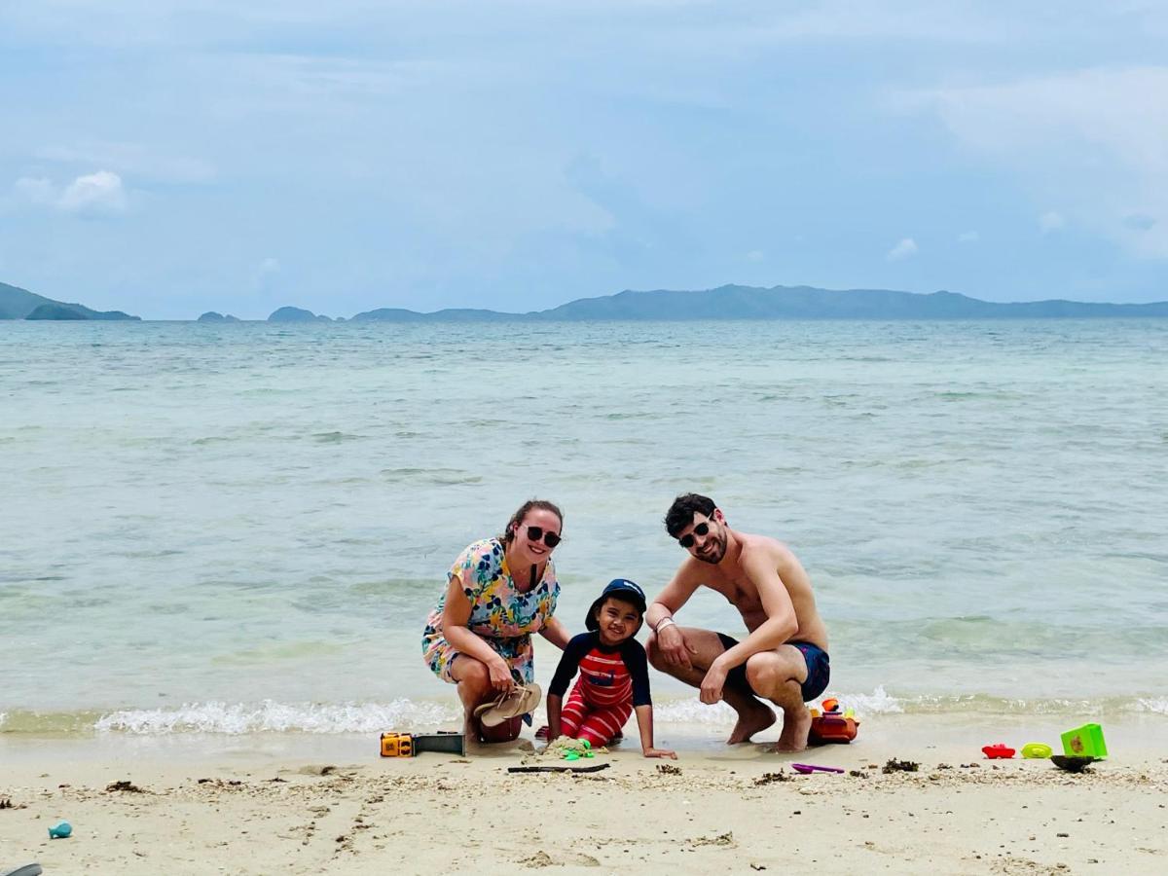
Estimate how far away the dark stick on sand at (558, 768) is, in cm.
514.8
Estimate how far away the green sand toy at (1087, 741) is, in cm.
526.2
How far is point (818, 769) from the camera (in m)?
5.215
